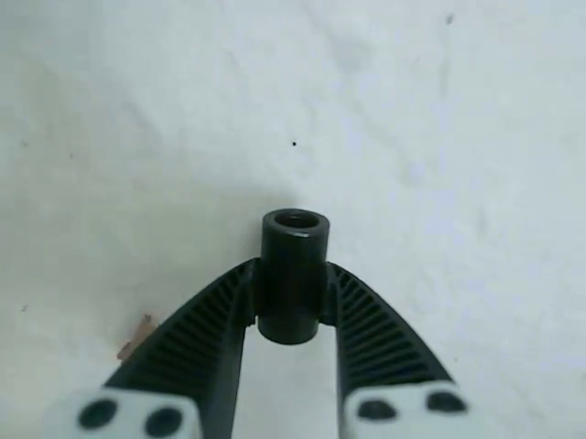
1. How wide is the black sleeve at (293,265) where the fingers would close on it?
2.0 centimetres
2. Longest visible extent of the black sleeve at (293,265)?
4.0 centimetres
3. Find the depth of the black sleeve at (293,265).
11.2 centimetres
